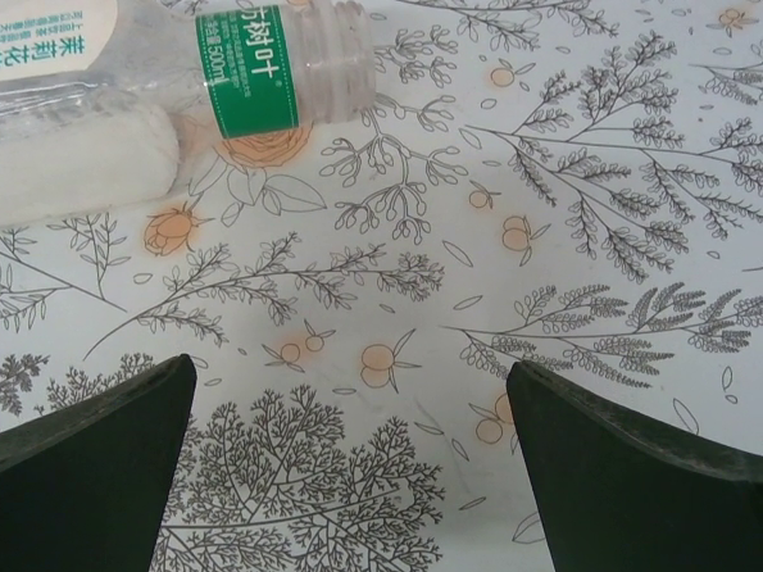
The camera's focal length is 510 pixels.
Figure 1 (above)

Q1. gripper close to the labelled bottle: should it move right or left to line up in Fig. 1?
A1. Left

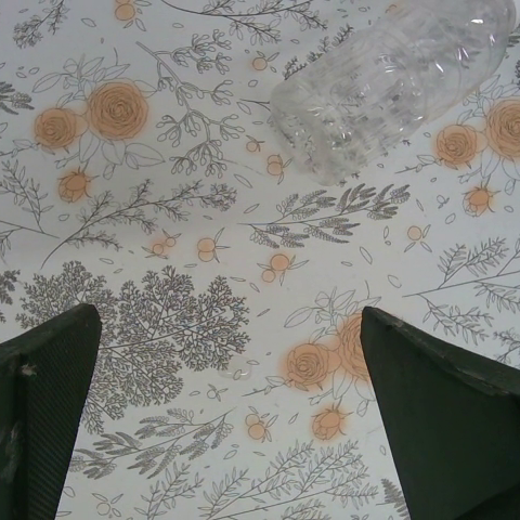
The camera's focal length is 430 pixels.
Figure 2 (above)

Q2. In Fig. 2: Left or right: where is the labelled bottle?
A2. Right

